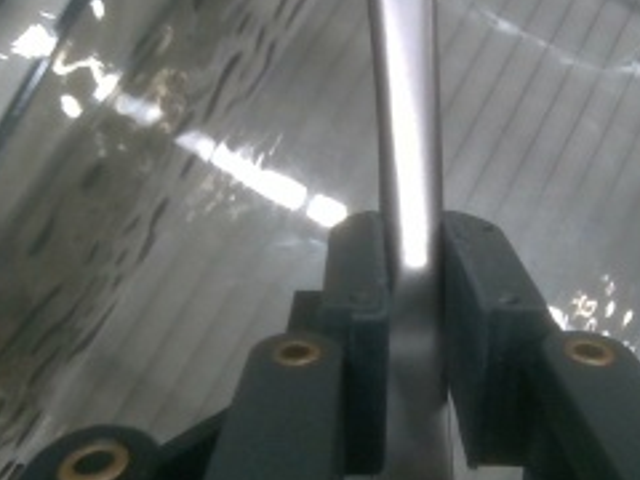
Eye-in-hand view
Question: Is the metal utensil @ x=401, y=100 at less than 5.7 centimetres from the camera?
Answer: No.

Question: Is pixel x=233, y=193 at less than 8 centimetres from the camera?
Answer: No.

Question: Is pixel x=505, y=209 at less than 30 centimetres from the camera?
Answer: Yes.

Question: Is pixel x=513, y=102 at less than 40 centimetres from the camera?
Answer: Yes.

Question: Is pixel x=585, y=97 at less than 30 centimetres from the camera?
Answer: Yes.

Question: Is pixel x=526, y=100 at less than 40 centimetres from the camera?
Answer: Yes.

